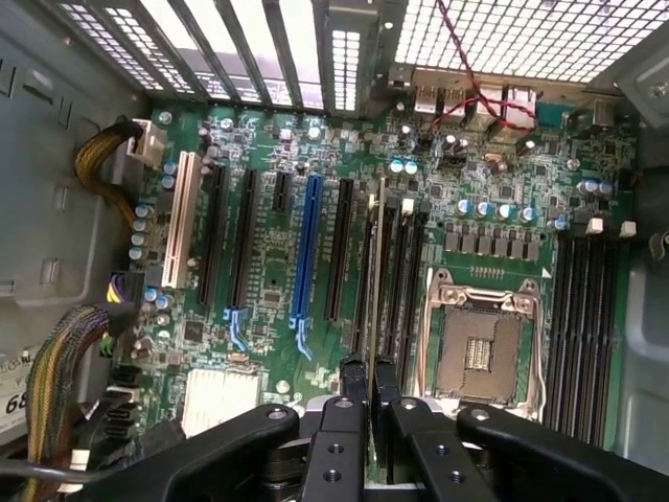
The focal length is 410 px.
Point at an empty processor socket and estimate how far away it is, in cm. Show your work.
Position in the image: (477, 351)
Edge pixels: (442, 350), (517, 359)
Apparent span = √((517 - 442)² + (359 - 350)²) = 76 px
Physical span ≈ 4.7 cm
Depth = focal length × physical span / apparent span = 410 × 4.7 / 76 = 25.4 cm
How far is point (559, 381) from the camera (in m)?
0.26
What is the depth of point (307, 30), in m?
0.18
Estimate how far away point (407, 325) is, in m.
0.26
